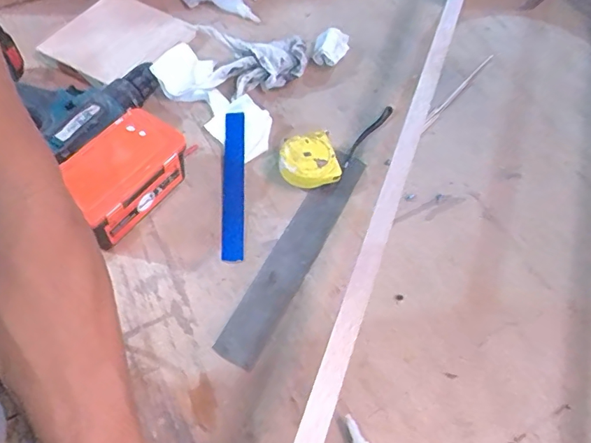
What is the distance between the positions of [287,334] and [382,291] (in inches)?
4.28

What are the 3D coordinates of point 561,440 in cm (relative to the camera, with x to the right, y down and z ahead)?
(24.1, 19.9, 43.1)

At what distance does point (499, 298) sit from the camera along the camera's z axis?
505 millimetres

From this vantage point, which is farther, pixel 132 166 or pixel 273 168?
pixel 273 168

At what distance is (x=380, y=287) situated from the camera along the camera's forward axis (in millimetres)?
495

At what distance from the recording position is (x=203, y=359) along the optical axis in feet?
1.51

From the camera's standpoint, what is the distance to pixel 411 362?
0.47m

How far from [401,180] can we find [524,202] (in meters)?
0.22

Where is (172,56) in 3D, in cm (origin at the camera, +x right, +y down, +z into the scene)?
(-16.5, -22.1, 63.7)

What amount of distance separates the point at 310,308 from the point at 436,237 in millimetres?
172

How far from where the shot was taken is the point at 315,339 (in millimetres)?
472

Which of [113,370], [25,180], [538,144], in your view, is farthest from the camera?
[538,144]

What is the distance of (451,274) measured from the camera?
1.706ft

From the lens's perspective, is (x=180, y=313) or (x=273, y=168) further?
(x=273, y=168)

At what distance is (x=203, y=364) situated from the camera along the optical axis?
456mm

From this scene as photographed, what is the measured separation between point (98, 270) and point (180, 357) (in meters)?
0.18

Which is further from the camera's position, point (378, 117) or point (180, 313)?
point (378, 117)

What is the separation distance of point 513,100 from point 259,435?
532 millimetres

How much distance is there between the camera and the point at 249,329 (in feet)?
1.56

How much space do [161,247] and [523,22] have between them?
0.59m

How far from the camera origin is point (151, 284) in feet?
1.62

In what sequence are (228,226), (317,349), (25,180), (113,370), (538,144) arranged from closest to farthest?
(25,180) → (113,370) → (317,349) → (228,226) → (538,144)

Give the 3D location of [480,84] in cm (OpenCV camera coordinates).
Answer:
(25.9, -19.2, 66.6)
